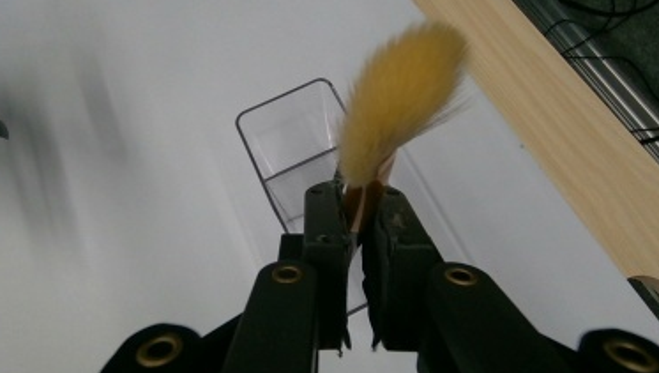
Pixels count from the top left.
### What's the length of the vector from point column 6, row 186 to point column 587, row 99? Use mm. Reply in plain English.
~534 mm

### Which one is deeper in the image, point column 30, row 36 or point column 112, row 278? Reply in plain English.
The more distant is point column 30, row 36.

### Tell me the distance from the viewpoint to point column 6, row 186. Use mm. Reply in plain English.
Close to 328 mm.

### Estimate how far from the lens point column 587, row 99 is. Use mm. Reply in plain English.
Maybe 362 mm.

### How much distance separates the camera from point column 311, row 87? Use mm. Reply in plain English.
Close to 229 mm.

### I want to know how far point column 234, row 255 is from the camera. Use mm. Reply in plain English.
About 300 mm from the camera.

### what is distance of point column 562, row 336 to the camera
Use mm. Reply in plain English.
It's about 275 mm away.

